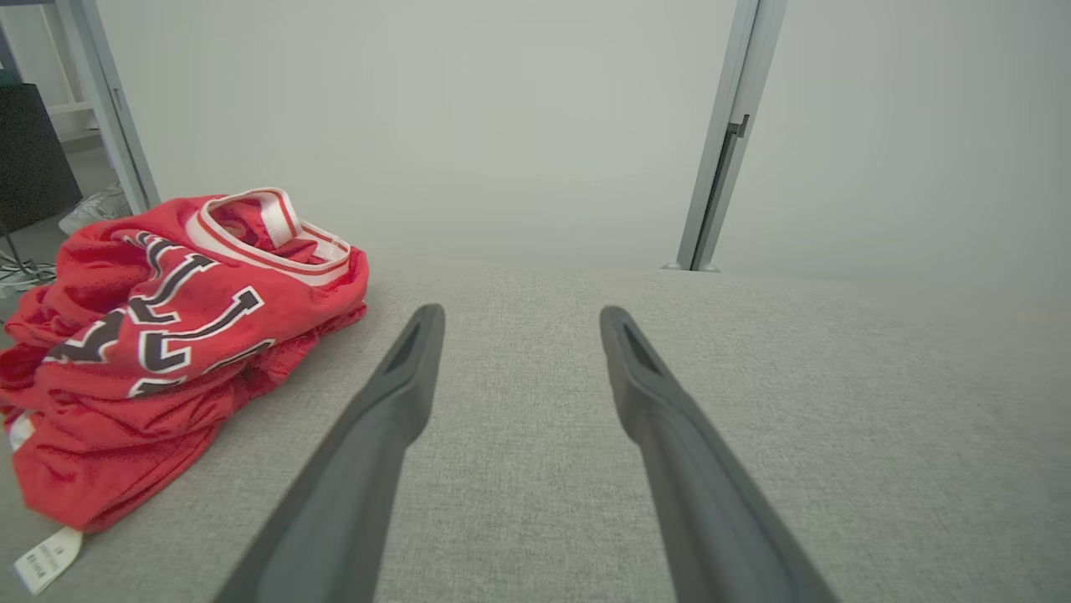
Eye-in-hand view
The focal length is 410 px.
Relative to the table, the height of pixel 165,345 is 69 millimeters.
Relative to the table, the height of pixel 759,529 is 141 millimeters.
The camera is 198 millimeters above the table.
